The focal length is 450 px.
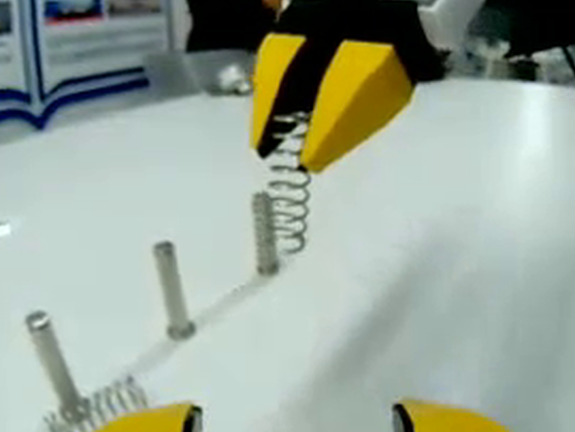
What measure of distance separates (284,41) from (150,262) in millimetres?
233

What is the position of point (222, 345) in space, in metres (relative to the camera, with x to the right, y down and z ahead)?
(-0.037, 0.074, 0.246)

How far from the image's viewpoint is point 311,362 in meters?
0.229

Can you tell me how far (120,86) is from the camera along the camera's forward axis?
240.5 cm

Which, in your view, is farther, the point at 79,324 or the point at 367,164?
the point at 367,164

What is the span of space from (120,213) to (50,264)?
0.382 ft

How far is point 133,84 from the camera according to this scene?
8.126 ft

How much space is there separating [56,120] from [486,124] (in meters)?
2.117

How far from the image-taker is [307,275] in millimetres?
315

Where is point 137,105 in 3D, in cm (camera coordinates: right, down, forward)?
(-90.0, -65.6, 253.7)

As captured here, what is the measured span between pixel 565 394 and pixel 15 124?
236.0 centimetres

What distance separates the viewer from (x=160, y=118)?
102.0 centimetres

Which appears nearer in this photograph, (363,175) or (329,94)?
(329,94)

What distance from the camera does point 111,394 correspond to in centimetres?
20.5

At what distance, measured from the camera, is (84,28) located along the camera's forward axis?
2.110 metres

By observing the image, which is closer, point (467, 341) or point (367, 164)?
point (467, 341)

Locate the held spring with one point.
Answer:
(284, 173)

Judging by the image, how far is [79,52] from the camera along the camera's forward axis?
2.132 m
